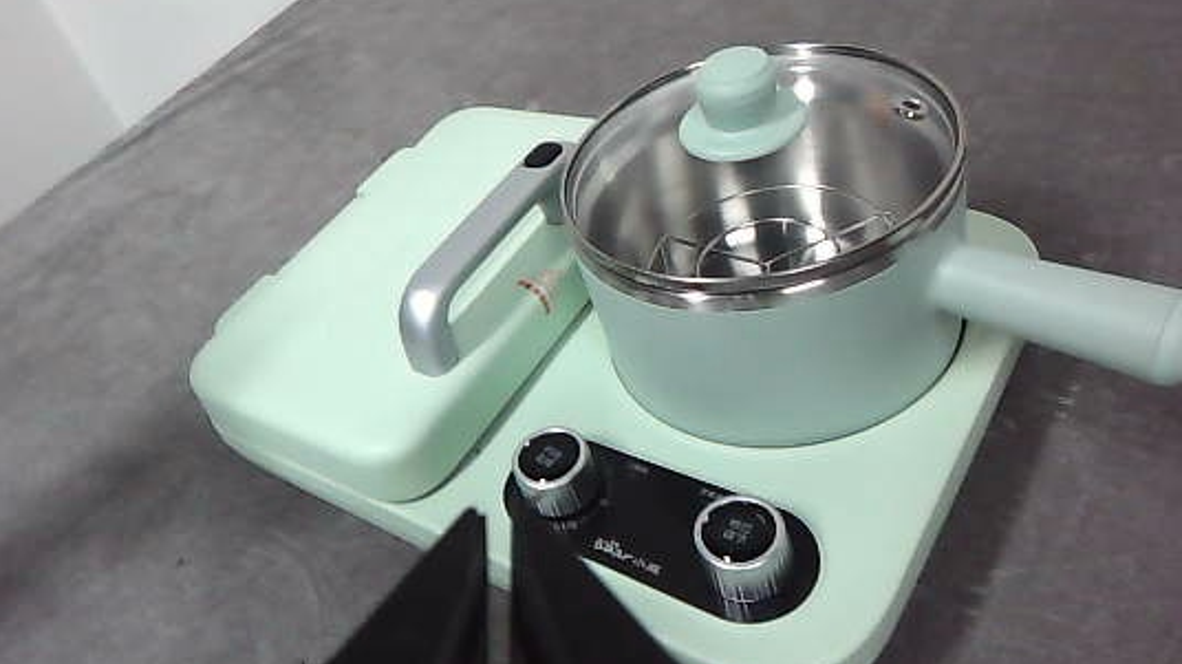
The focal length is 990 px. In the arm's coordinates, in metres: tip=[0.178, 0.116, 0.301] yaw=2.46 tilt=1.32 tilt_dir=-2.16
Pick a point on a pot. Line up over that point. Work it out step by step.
Pot: at (775, 338)
Where the gripper would land: below the picture
Offset right in the picture ≈ 0.055 m
Offset up in the picture ≈ 0.203 m
Picture right, in the arm's axes = (cos(yaw), sin(yaw)) = (cos(2.46), sin(2.46)) = (-0.777, 0.630)
Picture up, in the arm's axes = (-sin(yaw), cos(yaw)) = (-0.630, -0.777)
Move = offset right · picture right + offset up · picture up = 0.055 · (-0.777, 0.630) + 0.203 · (-0.630, -0.777) = (-0.171, -0.123) m
New position = tip + move = (0.178, 0.116) + (-0.171, -0.123) = (0.007, -0.007) m
Length of the move = √((-0.171)² + (-0.123)²) = 0.211 m
Already lined up (within 0.02 m)? 0.211 ≥ 0.02, so no
